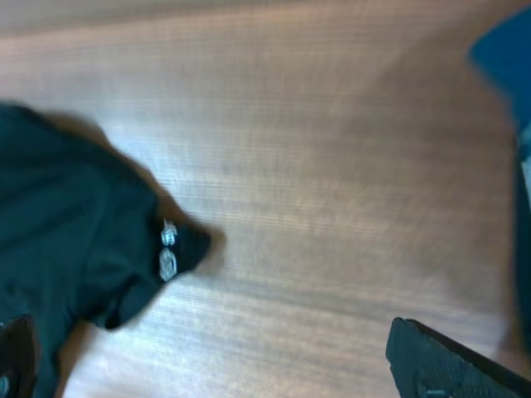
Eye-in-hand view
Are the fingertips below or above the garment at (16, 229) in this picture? below
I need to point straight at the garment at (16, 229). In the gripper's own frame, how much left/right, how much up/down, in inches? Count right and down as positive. [-8.0, 4.0]
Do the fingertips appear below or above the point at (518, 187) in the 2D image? below
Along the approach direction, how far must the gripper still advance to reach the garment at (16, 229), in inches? 9.4
